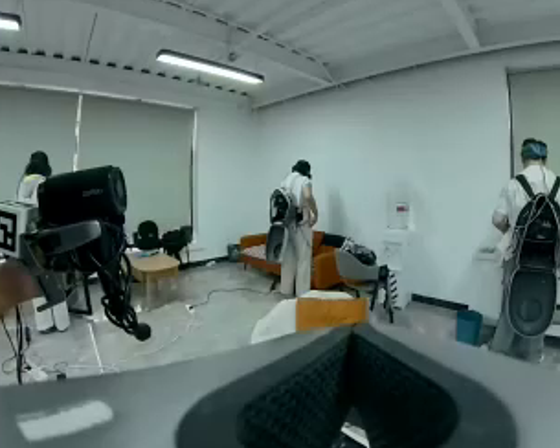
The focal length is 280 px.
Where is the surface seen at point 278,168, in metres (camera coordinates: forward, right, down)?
(4.416, -0.046, -0.885)

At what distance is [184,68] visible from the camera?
338.1 centimetres

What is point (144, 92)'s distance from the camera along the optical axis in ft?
11.954

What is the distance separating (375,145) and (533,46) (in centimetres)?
206.9

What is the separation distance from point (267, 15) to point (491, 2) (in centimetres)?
193.9

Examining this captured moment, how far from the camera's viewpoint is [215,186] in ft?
15.071

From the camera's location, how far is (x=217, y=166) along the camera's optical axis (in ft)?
14.946

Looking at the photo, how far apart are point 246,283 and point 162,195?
182.5 centimetres

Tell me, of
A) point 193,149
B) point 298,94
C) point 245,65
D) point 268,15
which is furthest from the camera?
point 193,149

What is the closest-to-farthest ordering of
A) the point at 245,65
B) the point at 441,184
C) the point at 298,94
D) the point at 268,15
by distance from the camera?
1. the point at 268,15
2. the point at 441,184
3. the point at 245,65
4. the point at 298,94

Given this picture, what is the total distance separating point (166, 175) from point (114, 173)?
13.696ft

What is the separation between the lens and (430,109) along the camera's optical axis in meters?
2.523

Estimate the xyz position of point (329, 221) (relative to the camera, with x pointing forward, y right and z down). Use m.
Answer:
(3.732, 0.661, -0.030)

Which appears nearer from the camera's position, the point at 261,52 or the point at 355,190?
the point at 261,52

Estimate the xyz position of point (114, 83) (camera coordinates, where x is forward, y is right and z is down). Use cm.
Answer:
(329.3, -226.3, -173.6)

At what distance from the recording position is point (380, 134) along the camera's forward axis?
9.891ft

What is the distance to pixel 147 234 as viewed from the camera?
4105 millimetres

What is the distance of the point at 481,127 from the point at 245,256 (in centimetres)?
351.2

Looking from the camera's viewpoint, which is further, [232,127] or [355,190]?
[232,127]

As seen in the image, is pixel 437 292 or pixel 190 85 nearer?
pixel 437 292

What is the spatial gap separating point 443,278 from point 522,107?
198.3 centimetres

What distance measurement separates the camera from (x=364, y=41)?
2.449m

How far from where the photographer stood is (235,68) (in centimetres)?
269.0
